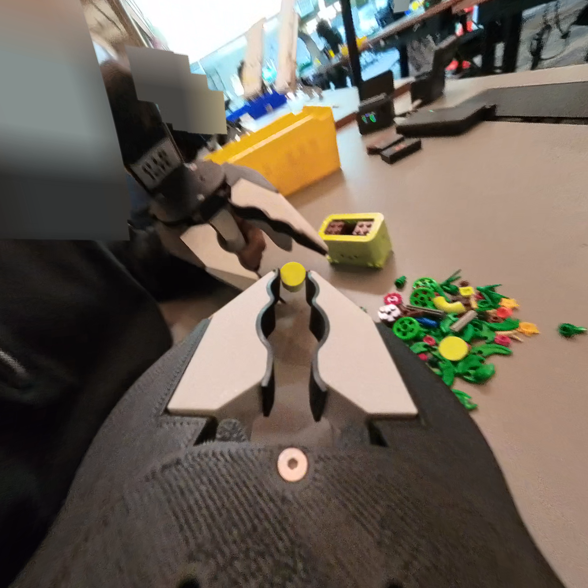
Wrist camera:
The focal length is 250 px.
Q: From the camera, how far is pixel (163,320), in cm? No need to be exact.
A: 32
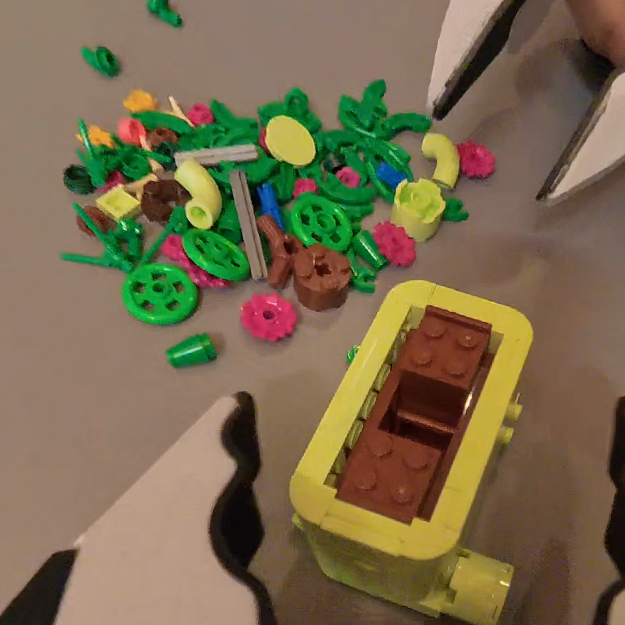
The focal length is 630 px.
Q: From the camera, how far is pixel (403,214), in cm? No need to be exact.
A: 20
